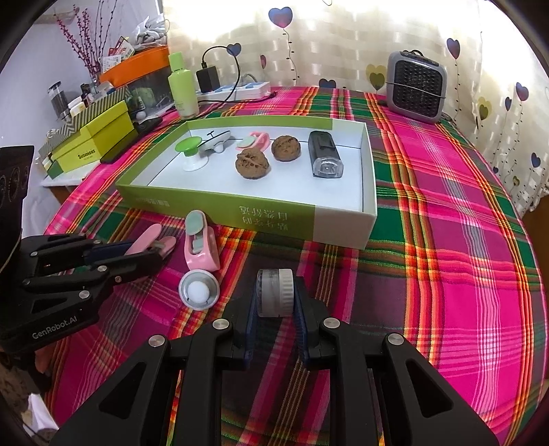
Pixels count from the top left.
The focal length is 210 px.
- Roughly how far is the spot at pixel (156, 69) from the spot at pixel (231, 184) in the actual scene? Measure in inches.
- It's about 21.9 inches.
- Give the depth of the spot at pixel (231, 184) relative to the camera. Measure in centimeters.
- That's 19.9 centimeters.
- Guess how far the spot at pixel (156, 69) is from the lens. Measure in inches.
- Roughly 16.0 inches.
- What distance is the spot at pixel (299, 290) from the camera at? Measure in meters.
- That's 0.103 meters.
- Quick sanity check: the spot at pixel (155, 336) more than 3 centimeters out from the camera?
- Yep
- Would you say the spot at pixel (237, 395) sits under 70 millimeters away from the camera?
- Nope
